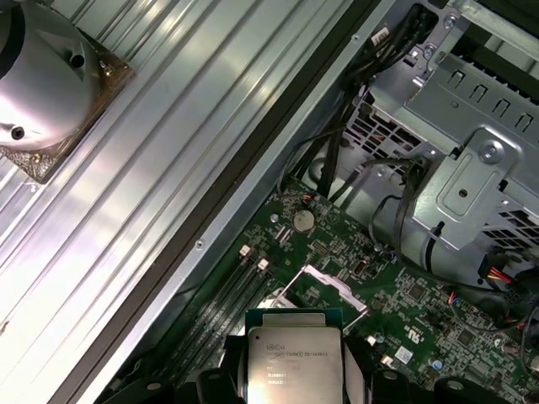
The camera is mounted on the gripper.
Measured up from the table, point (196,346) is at 3.6 cm.
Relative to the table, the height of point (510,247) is 4.4 cm.
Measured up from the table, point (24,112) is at 5.6 cm.
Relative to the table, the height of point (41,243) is 0.0 cm.
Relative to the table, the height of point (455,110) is 11.6 cm.
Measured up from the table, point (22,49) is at 9.6 cm.
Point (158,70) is 0.0 cm above the table.
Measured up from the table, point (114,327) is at 18.2 cm.
